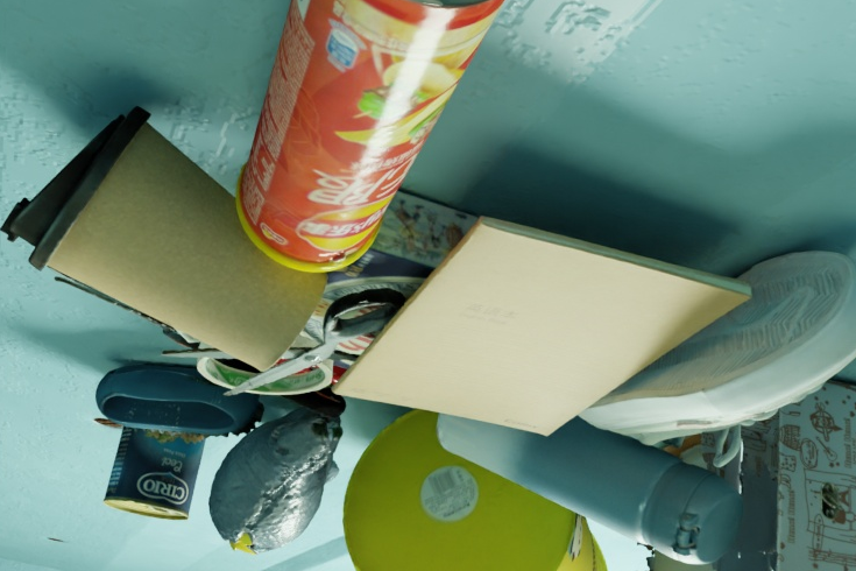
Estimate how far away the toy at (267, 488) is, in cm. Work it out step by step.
Opposite edges: (304, 408), (239, 549)
True size parallel to the image plane ≈ 13.4 cm
Size in the image = √((304 − 239)² + (549 − 408)²) = 155 px
Focal length ≈ 1070 px
Distance = focal length × true size ÷ size in the image = 1070 × 13.4 ÷ 155 = 92.5 cm
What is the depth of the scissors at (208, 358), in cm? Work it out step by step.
Opposite edges: (55, 278), (324, 330)
True size parallel to the image plane ≈ 19.4 cm
Size in the image = √((324 − 55)² + (330 − 278)²) = 274 px
Distance = focal length × true size ÷ size in the image = 1070 × 19.4 ÷ 274 = 75.8 cm
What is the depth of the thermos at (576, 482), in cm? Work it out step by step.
Opposite edges: (442, 414), (731, 548)
True size parallel to the image plane ≈ 21.9 cm
Size in the image = √((731 − 442)² + (548 − 414)²) = 319 px
Distance = focal length × true size ÷ size in the image = 1070 × 21.9 ÷ 319 = 73.5 cm
